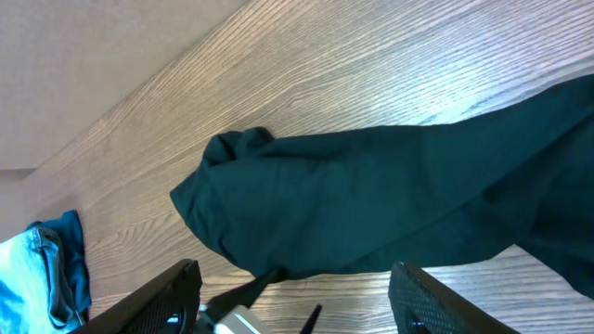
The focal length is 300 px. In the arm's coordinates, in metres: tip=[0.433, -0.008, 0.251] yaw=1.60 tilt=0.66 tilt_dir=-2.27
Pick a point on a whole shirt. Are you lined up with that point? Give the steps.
Whole shirt: pixel (371, 204)
Spot straight below the gripper: (414, 199)
Offset right in the image ≈ -0.042 m
Offset up in the image ≈ -0.008 m
Image right, in the arm's axes = (cos(yaw), sin(yaw)) = (cos(1.60), sin(1.60)) = (-0.029, 1.000)
Image up, in the arm's axes = (-sin(yaw), cos(yaw)) = (-1.000, -0.029)
Move = offset right × image right + offset up × image up = -0.042 × (-0.029, 1.000) + (-0.008) × (-1.000, -0.029) = (0.009, -0.042) m
New position = tip + move = (0.433, -0.008) + (0.009, -0.042) = (0.442, -0.050) m
Distance to move = √(0.009² + (-0.042)²) = 0.043 m
Lined up (within 0.02 m)? 0.043 ≥ 0.02, so no
